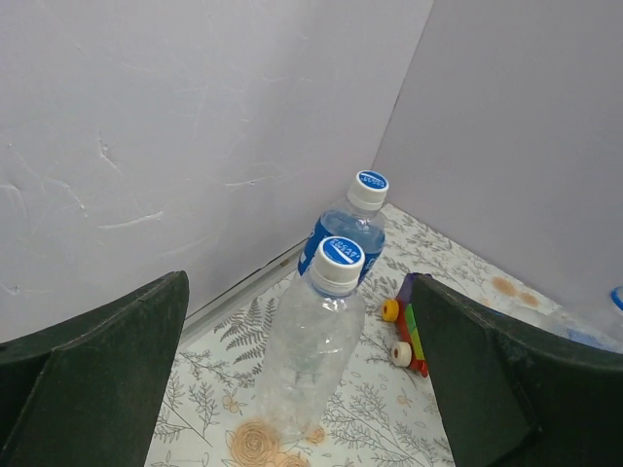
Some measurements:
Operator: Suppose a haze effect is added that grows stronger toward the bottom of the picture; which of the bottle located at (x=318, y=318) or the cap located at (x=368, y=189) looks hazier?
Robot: the bottle
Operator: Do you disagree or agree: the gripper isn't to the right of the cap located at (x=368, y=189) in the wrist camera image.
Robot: agree
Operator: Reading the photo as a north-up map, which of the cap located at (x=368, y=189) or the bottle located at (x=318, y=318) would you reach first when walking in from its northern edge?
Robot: the cap
